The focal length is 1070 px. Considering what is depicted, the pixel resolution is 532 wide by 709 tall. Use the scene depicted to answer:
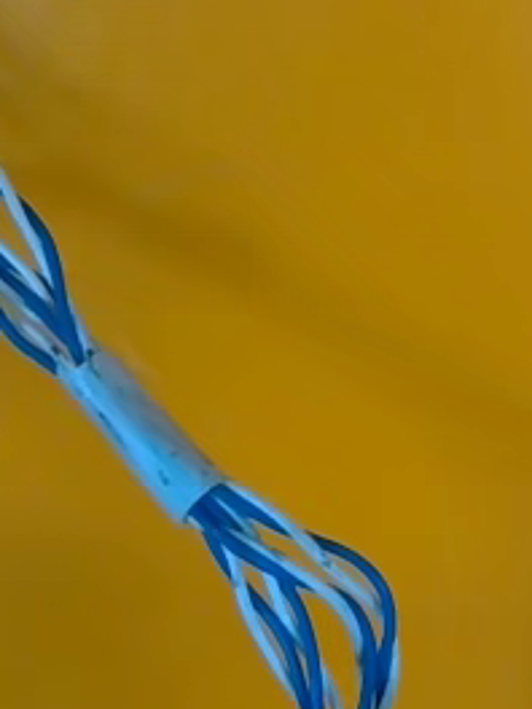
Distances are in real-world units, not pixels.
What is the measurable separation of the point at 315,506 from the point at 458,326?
3.1 cm

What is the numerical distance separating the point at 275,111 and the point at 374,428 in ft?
0.138

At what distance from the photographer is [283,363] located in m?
0.135

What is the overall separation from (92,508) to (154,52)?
61mm

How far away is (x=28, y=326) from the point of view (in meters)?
0.137

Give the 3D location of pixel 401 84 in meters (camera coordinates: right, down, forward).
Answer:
(0.016, -0.031, 0.121)

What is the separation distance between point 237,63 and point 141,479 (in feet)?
0.183

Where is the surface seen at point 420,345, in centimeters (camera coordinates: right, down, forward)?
(1.9, -0.1, 13.2)

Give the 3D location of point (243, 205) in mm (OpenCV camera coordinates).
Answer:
(-3, -18, 129)

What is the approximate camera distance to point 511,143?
122 millimetres

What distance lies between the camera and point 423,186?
125 mm

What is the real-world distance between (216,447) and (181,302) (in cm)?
2.0

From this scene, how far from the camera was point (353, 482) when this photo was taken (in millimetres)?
140

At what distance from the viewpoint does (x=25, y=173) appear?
13.0 cm

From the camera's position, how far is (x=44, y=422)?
0.142 m

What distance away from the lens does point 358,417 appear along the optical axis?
13.6 centimetres

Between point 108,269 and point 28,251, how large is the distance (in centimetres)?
1.0

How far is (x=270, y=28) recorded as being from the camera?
0.121 meters
